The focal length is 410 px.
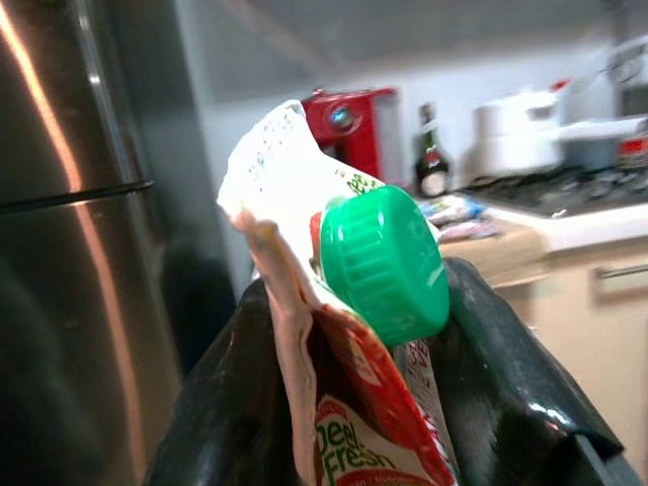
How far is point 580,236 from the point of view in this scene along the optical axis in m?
0.59

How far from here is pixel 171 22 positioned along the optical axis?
0.82 metres

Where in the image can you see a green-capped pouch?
(344, 333)

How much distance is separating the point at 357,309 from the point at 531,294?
0.62 m

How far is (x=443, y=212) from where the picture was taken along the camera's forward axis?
0.61 m

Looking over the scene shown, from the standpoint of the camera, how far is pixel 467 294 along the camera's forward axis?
0.240 ft

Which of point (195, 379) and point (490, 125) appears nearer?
point (195, 379)

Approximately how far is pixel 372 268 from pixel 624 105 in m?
1.26

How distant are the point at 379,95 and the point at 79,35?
0.55 metres

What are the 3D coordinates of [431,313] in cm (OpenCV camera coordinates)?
(1.7, 1.1, 6.5)

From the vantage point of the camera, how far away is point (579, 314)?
62.1 centimetres

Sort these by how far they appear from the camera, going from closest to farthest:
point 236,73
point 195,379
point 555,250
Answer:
1. point 195,379
2. point 555,250
3. point 236,73

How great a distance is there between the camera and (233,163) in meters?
0.07

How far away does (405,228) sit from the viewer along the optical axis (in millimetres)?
69

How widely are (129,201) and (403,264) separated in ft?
1.65

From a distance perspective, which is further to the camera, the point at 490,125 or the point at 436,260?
the point at 490,125

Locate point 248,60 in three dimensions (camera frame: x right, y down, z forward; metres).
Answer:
(-0.185, -0.428, 0.964)

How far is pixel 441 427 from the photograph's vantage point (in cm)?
7.4
